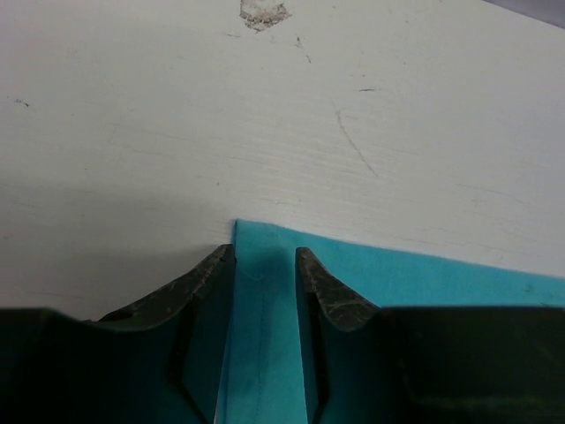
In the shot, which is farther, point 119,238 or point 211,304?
point 119,238

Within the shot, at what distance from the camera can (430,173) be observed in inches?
7.52

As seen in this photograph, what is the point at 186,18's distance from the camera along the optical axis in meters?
0.171

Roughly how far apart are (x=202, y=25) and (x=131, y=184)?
88 mm

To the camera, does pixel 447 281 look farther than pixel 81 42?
Yes

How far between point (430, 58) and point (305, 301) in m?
0.183

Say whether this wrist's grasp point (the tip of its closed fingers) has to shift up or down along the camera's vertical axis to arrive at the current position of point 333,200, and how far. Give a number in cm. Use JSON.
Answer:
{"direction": "up", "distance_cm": 2.4}

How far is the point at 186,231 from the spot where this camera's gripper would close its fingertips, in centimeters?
3.7

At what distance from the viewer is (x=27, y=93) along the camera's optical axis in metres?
0.149

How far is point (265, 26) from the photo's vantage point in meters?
0.180

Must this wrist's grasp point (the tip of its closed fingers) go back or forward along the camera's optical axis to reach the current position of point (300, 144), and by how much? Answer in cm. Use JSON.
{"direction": "forward", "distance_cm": 2.6}

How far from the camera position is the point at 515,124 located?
0.211m

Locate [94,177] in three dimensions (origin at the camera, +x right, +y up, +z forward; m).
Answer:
(-0.079, 0.016, 0.150)

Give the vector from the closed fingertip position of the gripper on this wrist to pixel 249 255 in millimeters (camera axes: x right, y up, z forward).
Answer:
(-7, -2, 11)

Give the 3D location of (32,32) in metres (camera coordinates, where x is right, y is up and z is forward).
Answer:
(-0.108, 0.081, 0.153)

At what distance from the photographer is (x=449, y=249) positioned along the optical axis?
0.187m

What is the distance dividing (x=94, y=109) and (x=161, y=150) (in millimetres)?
34

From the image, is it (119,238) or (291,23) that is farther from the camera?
(291,23)

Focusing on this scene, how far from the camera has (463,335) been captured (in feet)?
0.108

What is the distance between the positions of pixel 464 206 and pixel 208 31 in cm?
16.6

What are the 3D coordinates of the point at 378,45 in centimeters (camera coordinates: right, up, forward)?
(5.8, 9.6, 19.5)

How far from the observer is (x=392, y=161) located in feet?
0.611

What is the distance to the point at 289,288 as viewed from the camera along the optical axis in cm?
16.2

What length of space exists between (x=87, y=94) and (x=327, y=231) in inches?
5.02

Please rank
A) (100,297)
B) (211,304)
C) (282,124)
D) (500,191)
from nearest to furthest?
1. (211,304)
2. (100,297)
3. (282,124)
4. (500,191)

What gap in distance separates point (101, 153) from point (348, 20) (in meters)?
0.149

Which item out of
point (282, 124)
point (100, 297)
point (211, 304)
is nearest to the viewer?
point (211, 304)
